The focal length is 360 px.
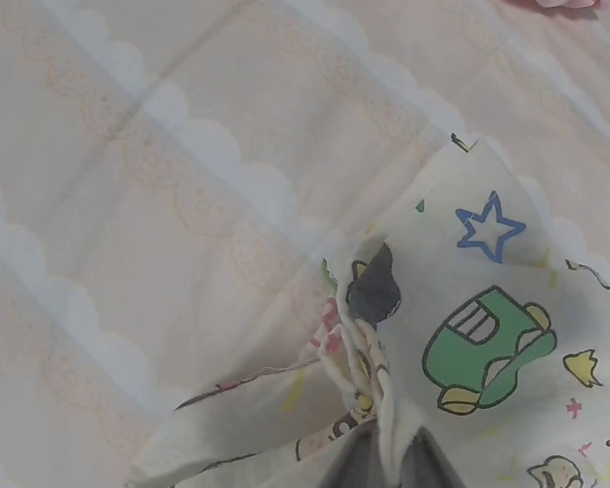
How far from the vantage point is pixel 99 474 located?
0.382 ft

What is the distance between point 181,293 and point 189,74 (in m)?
0.087

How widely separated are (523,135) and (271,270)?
0.435ft

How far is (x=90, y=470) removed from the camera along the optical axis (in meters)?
0.116

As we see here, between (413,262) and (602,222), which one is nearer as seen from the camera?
(413,262)

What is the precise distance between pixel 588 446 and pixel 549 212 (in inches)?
4.37

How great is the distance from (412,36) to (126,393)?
0.191m

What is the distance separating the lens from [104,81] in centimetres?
13.7

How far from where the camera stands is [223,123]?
13.8 cm

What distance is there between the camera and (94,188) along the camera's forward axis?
0.131m

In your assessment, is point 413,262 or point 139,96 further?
point 139,96

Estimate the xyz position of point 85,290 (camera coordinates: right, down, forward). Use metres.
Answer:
(-0.081, 0.017, 0.126)

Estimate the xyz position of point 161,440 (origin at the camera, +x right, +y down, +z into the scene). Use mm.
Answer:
(-51, 66, 113)

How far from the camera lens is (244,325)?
5.05 inches

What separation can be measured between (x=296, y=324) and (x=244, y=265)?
2.8 cm

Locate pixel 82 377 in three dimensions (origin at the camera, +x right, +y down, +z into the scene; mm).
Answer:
(-83, 48, 121)

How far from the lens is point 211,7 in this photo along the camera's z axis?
0.144 metres

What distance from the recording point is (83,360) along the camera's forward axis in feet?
0.401

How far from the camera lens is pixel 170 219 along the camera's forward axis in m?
0.132

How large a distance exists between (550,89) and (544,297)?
122mm

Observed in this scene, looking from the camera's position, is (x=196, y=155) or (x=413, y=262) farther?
(x=196, y=155)
